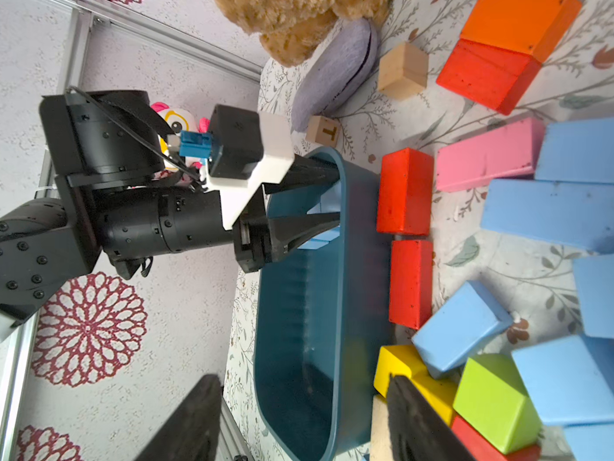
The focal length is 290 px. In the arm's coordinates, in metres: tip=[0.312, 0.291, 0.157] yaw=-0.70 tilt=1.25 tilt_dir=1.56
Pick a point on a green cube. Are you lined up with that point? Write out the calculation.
Green cube: pixel (493, 403)
Going straight down, the gripper lands at: (513, 378)
Offset right in the image ≈ -0.011 m
Offset up in the image ≈ -0.012 m
Image right, in the arm's axes = (cos(yaw), sin(yaw)) = (cos(-0.70), sin(-0.70)) = (0.765, -0.644)
Image up, in the arm's axes = (-sin(yaw), cos(yaw)) = (0.644, 0.765)
Move = offset right * image right + offset up * image up = -0.011 * (0.765, -0.644) + (-0.012) * (0.644, 0.765) = (-0.016, -0.002) m
Target = tip + move = (0.312, 0.291) + (-0.016, -0.002) = (0.296, 0.289) m
Distance to move = sqrt((-0.016)^2 + (-0.002)^2) = 0.016 m
Lined up (within 0.02 m)? 0.016 < 0.02, so yes
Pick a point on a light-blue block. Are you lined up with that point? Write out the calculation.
Light-blue block: pixel (580, 215)
Going straight down, the gripper lands at: (513, 378)
Offset right in the image ≈ 0.040 m
Offset up in the image ≈ 0.069 m
Image right, in the arm's axes = (cos(yaw), sin(yaw)) = (cos(-0.70), sin(-0.70)) = (0.765, -0.644)
Image up, in the arm's axes = (-sin(yaw), cos(yaw)) = (0.644, 0.765)
Move = offset right * image right + offset up * image up = 0.040 * (0.765, -0.644) + 0.069 * (0.644, 0.765) = (0.075, 0.027) m
Target = tip + move = (0.312, 0.291) + (0.075, 0.027) = (0.387, 0.318) m
Distance to move = sqrt(0.075^2 + 0.027^2) = 0.080 m
Lined up (within 0.02 m)? 0.080 >= 0.02, so no
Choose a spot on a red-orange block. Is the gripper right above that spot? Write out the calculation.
Red-orange block: pixel (405, 193)
Going straight down, the gripper lands at: (513, 378)
Offset right in the image ≈ -0.046 m
Offset up in the image ≈ 0.113 m
Image right, in the arm's axes = (cos(yaw), sin(yaw)) = (cos(-0.70), sin(-0.70)) = (0.765, -0.644)
Image up, in the arm's axes = (-sin(yaw), cos(yaw)) = (0.644, 0.765)
Move = offset right * image right + offset up * image up = -0.046 * (0.765, -0.644) + 0.113 * (0.644, 0.765) = (0.038, 0.116) m
Target = tip + move = (0.312, 0.291) + (0.038, 0.116) = (0.350, 0.407) m
Distance to move = sqrt(0.038^2 + 0.116^2) = 0.122 m
Lined up (within 0.02 m)? 0.122 >= 0.02, so no
